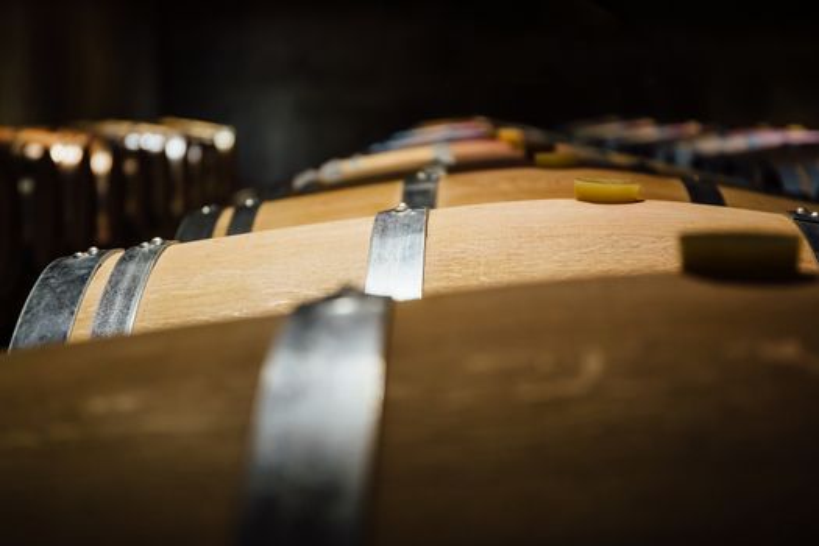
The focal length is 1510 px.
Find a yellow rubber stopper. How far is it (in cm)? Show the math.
Position in the image: (740, 255)
Edges: (680, 251), (797, 258)
Span in pixels = sqrt((797 - 680)^2 + (258 - 251)^2) = 117 px
Real span ≈ 7.0 cm
Distance from the camera = focal length * real span / span in pixels = 1510 * 7.0 / 117 = 90.3 cm
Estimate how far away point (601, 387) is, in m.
0.81
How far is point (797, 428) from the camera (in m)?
0.80
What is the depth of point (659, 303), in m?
0.86
